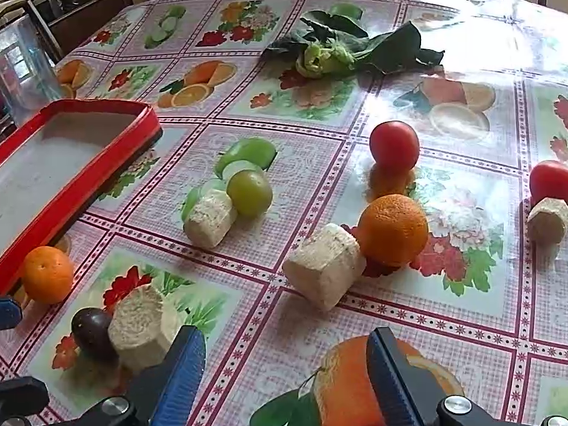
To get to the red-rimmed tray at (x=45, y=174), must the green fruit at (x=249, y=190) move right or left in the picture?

Left

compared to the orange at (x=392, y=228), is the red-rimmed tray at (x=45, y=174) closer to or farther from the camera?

Farther

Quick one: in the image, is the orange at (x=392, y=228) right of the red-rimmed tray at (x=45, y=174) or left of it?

Right

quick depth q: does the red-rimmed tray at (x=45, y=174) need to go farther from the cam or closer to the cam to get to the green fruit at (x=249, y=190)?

Closer

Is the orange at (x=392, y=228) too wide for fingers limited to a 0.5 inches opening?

Yes

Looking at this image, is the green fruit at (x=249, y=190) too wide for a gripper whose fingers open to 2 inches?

No

